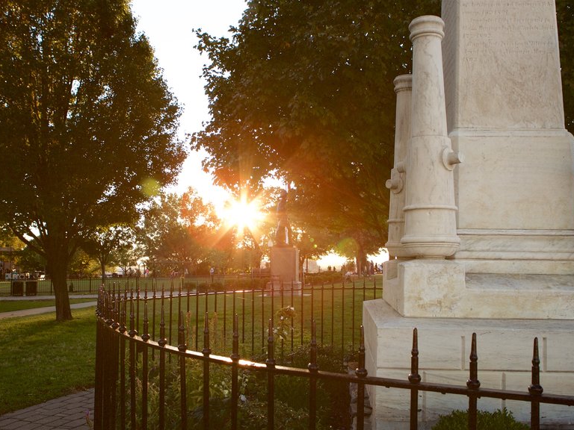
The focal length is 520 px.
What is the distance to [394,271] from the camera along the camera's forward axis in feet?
17.2

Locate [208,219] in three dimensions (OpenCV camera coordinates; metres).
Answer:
(-7.94, 0.49, 51.62)

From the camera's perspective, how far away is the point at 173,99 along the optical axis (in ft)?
54.0

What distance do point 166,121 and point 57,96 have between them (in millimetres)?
3194

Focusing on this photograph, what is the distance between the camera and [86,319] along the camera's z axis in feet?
51.0

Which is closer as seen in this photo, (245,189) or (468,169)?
(468,169)

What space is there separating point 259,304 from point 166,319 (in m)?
5.18

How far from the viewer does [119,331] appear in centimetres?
354

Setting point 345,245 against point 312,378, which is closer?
point 312,378

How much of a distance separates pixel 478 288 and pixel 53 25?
13.9 m

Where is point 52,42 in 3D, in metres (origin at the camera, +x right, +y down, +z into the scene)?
(-6.37, -4.70, 13.80)

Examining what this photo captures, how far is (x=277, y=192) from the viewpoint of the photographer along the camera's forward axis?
1218 inches

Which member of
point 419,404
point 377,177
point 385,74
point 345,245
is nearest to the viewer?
point 419,404

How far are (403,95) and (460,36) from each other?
0.83 m

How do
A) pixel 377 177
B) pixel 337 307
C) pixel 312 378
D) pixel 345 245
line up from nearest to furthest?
pixel 312 378 < pixel 377 177 < pixel 337 307 < pixel 345 245

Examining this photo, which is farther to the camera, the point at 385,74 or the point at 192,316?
the point at 192,316

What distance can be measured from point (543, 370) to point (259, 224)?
159 ft

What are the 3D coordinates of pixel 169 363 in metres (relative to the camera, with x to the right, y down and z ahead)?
(-1.32, 1.67, 5.76)

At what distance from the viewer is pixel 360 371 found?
2.17 metres

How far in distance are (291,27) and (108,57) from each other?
227 inches

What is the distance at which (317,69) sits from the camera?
10.7 metres

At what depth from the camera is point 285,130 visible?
11.0 metres

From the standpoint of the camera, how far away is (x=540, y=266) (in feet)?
14.4
